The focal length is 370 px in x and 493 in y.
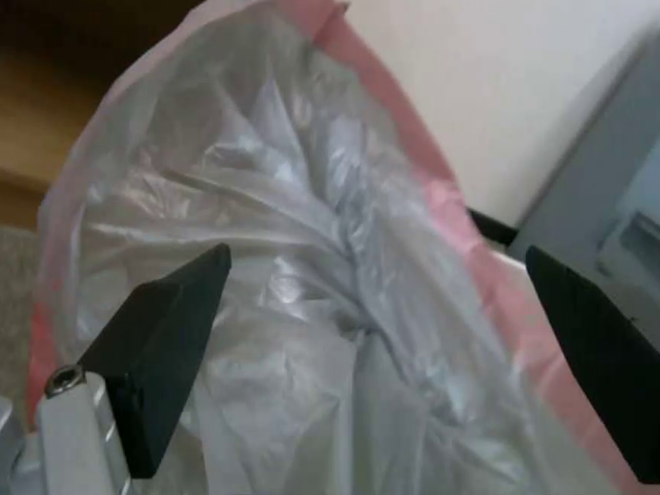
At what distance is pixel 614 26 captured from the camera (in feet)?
2.676

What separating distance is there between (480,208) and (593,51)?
1.225 ft

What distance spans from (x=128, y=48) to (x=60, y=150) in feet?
0.808

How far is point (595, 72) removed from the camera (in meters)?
0.868

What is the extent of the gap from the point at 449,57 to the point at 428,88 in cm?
6.4

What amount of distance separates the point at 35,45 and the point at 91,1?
3.94 inches

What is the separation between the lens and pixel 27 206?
1.340ft

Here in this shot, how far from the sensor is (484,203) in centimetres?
100.8

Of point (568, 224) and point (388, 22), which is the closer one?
point (388, 22)

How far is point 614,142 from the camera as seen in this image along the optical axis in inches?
35.24

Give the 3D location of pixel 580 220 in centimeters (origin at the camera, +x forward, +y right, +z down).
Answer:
(93.8, 66.0, -5.3)

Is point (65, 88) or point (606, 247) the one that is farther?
point (606, 247)

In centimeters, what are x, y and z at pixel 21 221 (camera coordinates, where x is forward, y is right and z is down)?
(41.6, -33.9, -2.2)

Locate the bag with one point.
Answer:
[282, 263]

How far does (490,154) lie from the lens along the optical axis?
3.033ft

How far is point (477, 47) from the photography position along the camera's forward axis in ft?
2.515

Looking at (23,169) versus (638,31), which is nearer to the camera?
(23,169)

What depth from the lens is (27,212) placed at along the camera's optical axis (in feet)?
1.354
